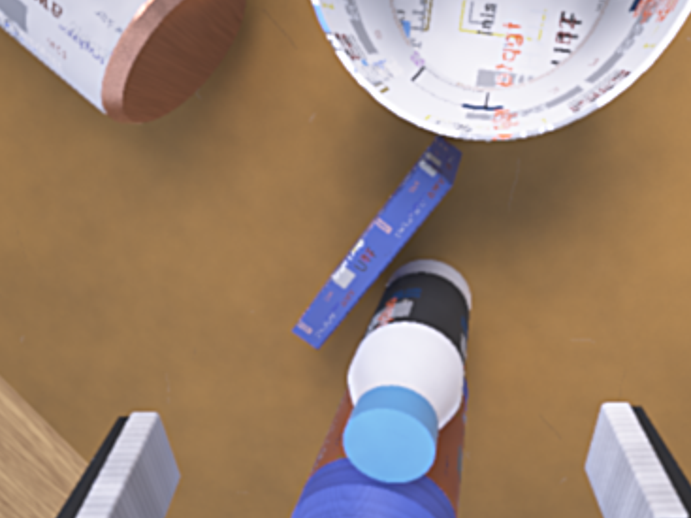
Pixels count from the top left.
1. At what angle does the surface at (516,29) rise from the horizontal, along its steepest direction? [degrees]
Roughly 0°
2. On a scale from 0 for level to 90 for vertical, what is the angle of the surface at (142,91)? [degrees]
Roughly 90°
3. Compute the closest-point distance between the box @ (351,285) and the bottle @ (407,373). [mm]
Roughly 11 millimetres
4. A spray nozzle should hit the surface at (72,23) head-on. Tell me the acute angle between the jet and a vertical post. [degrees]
Roughly 6°
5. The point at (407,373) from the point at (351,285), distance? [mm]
Roughly 44 millimetres
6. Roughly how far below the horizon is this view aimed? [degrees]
Roughly 64°
